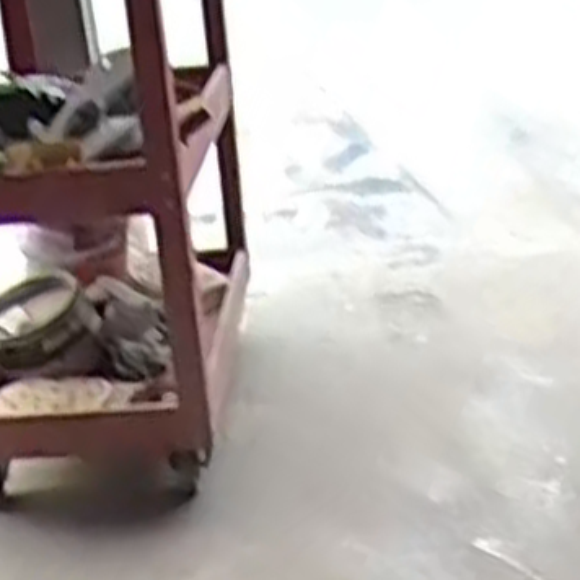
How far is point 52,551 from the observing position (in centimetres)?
154.0

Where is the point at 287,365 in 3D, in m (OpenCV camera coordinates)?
(-0.003, 0.100, 1.690)

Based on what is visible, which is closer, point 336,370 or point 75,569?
point 75,569

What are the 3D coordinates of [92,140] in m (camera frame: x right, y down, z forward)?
(-0.232, -0.173, 1.521)

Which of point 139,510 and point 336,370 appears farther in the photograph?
point 336,370

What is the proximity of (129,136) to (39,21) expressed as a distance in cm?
41.8

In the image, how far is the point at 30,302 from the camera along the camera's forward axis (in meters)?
1.657

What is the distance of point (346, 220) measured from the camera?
7.761 feet

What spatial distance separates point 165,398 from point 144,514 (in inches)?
5.83

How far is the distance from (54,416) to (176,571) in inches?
9.49

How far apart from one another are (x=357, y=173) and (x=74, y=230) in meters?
1.018

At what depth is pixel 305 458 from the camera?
5.121ft

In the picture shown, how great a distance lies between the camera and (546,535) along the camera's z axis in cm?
141.8

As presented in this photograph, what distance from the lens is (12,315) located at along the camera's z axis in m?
1.651

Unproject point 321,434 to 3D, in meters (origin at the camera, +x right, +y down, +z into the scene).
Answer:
(0.040, 0.182, 1.611)

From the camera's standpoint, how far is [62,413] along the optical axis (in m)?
1.536

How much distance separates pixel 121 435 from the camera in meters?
1.498

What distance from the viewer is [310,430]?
5.278 ft

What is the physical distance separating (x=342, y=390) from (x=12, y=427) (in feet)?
1.496

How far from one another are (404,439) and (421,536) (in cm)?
22.7
